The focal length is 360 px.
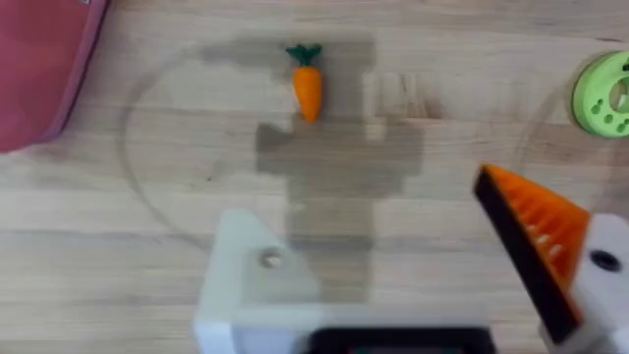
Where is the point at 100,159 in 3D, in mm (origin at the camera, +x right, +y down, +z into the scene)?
(-224, -22, 381)

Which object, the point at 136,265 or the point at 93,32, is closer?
the point at 93,32

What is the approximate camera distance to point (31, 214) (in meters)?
0.383

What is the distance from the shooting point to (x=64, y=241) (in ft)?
1.274

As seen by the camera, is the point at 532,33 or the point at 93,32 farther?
the point at 532,33

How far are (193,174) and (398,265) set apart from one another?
0.254 metres

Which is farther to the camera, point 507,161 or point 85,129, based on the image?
point 507,161

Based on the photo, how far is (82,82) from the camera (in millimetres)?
361

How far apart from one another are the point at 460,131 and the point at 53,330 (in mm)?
507

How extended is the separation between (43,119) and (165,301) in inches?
8.75

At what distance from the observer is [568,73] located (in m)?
0.402

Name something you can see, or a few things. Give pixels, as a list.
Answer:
- bare white holder (257, 280)

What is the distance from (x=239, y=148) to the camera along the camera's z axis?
0.389 metres

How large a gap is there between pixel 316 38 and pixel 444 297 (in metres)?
0.331

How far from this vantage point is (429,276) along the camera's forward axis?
1.384 ft

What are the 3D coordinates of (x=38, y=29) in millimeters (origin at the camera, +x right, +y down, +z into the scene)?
(-224, -124, 293)

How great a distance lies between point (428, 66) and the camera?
391 mm

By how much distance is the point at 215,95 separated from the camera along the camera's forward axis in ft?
1.249
